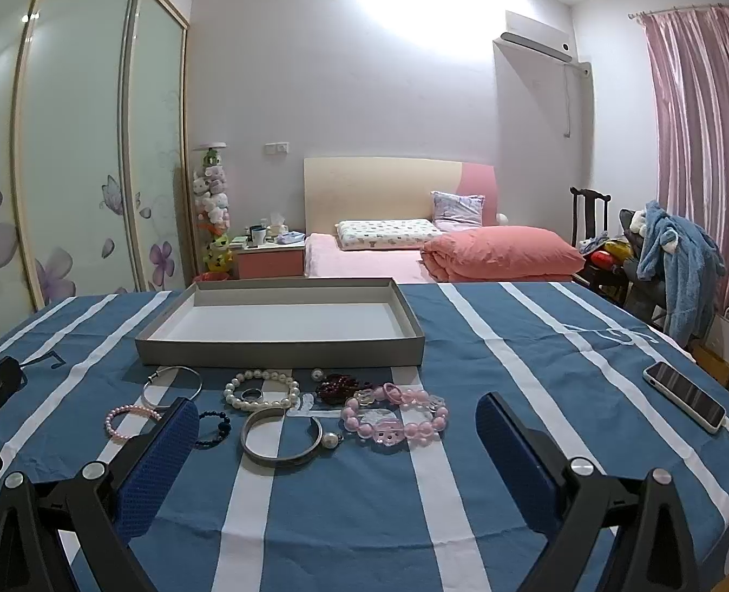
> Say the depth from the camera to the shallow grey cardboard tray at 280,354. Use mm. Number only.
330
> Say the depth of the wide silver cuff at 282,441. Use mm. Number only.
245
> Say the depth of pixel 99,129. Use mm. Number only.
1007
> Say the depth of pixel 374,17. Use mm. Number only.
1896
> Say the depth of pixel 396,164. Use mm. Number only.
2281
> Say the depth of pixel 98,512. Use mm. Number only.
40
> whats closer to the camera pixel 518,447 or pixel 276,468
pixel 518,447
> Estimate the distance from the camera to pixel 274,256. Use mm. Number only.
2085
